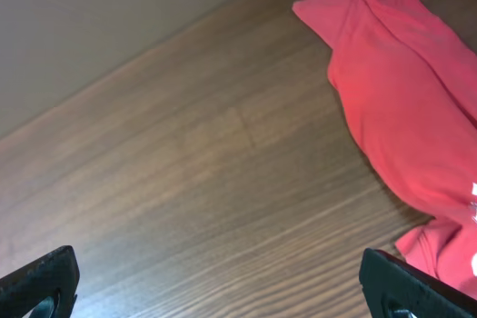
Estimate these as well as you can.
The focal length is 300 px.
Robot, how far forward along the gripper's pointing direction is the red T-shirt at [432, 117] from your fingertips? I'd say 24.7 cm.
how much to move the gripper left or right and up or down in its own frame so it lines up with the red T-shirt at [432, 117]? Move 23.3 cm right and 2.8 cm down.
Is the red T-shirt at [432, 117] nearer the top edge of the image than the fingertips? Yes.
